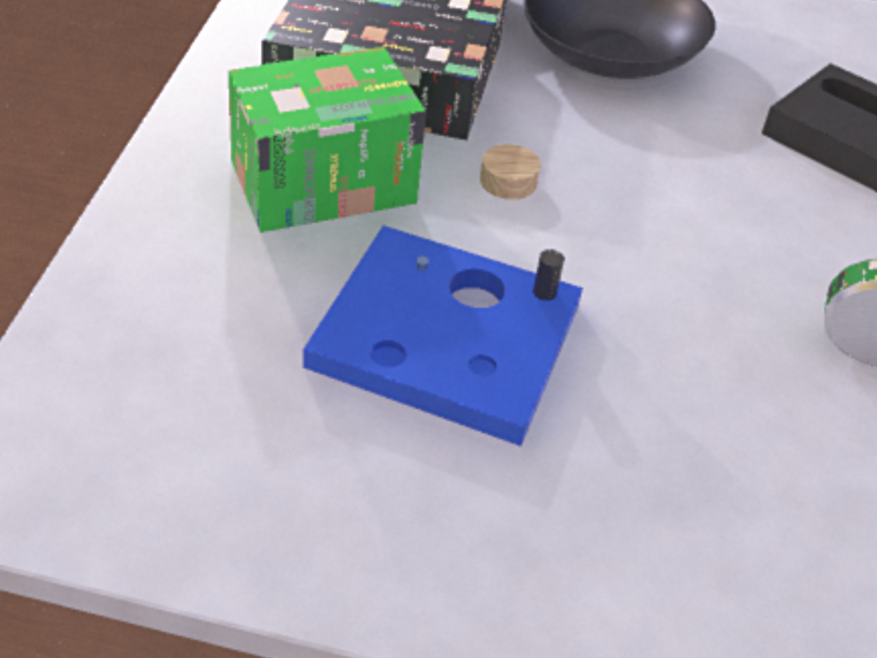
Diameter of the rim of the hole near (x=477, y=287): 0.04 metres
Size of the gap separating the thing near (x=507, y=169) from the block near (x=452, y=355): 0.10 metres
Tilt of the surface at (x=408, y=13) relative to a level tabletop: 0°
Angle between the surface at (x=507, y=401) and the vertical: 90°
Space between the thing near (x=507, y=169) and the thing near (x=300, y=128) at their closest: 0.06 metres
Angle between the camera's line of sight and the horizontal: 46°
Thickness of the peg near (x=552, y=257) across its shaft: 0.02 metres
